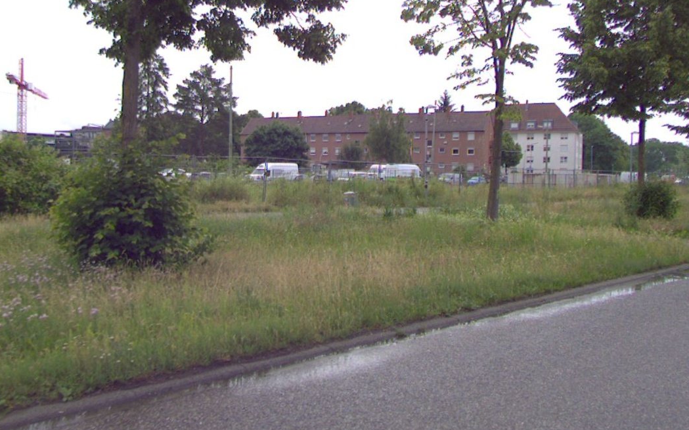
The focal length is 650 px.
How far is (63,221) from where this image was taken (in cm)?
847

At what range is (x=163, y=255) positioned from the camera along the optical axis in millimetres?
9302

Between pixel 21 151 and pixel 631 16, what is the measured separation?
20111 millimetres

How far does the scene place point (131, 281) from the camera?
769 centimetres

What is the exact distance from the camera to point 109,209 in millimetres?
8165

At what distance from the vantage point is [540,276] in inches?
379

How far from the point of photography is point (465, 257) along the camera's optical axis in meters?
11.4

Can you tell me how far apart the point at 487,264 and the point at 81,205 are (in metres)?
6.03

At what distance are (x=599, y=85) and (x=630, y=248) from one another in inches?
414

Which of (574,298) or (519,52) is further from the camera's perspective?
(519,52)

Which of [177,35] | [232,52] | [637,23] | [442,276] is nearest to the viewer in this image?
[442,276]

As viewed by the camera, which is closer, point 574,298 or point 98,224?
point 98,224

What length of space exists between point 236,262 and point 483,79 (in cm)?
914

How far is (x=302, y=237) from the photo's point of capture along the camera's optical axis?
14.5 meters

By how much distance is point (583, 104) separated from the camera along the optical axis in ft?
78.2

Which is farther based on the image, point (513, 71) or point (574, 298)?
point (513, 71)

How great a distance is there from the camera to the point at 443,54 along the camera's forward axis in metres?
18.2

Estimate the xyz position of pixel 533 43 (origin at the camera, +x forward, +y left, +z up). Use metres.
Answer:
(15.46, -4.24, 3.79)

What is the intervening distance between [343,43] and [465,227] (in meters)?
5.63

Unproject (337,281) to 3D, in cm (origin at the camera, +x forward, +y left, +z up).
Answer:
(812, 10, -78)

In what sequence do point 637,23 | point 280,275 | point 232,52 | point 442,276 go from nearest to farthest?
point 280,275 → point 442,276 → point 232,52 → point 637,23

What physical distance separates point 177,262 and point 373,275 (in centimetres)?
250

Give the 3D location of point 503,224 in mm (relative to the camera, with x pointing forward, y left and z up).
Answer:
(16435, -3736, -197)
